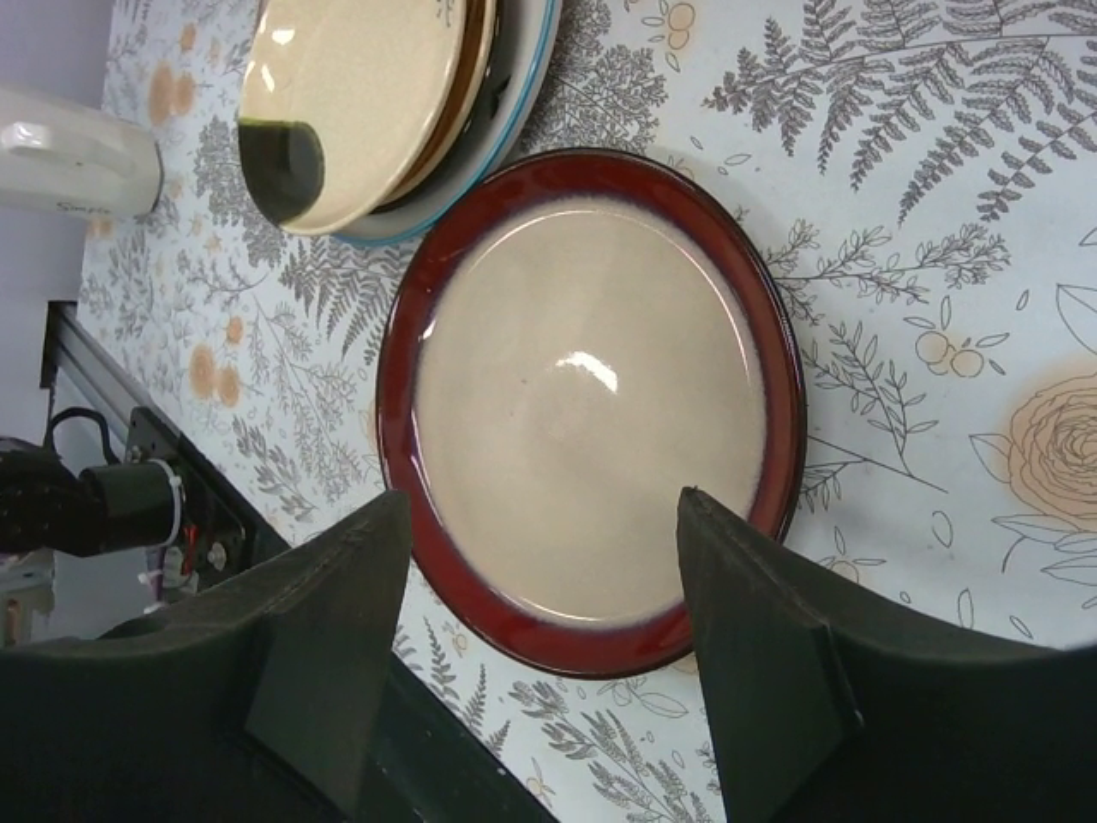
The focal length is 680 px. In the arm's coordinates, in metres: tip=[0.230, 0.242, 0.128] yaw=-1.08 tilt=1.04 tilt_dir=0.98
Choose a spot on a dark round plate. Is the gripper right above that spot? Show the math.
Dark round plate: pixel (557, 175)
Spot straight below the gripper: (744, 472)
Gap right in the picture ≈ -0.065 m
Gap up in the picture ≈ 0.111 m
Picture right, in the arm's axes = (cos(yaw), sin(yaw)) = (cos(-1.08), sin(-1.08)) = (0.471, -0.882)
Picture up, in the arm's axes = (-sin(yaw), cos(yaw)) = (0.882, 0.471)
Move = gap right · picture right + gap up · picture up = -0.065 · (0.471, -0.882) + 0.111 · (0.882, 0.471) = (0.067, 0.110) m
Goal = tip + move = (0.230, 0.242) + (0.067, 0.110) = (0.297, 0.352) m
Length of the move = √(0.067² + 0.110²) = 0.129 m
Lined up (within 0.02 m)? 0.129 ≥ 0.02, so no
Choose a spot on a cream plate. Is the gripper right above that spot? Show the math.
Cream plate: pixel (348, 78)
Spot straight below the gripper: (744, 472)
Gap right in the picture ≈ -0.174 m
Gap up in the picture ≈ 0.176 m
Picture right, in the arm's axes = (cos(yaw), sin(yaw)) = (cos(-1.08), sin(-1.08)) = (0.471, -0.882)
Picture up, in the arm's axes = (-sin(yaw), cos(yaw)) = (0.882, 0.471)
Move = gap right · picture right + gap up · picture up = -0.174 · (0.471, -0.882) + 0.176 · (0.882, 0.471) = (0.073, 0.236) m
Goal = tip + move = (0.230, 0.242) + (0.073, 0.236) = (0.303, 0.478) m
Length of the move = √(0.073² + 0.236²) = 0.247 m
Lined up (within 0.02 m)? 0.247 ≥ 0.02, so no
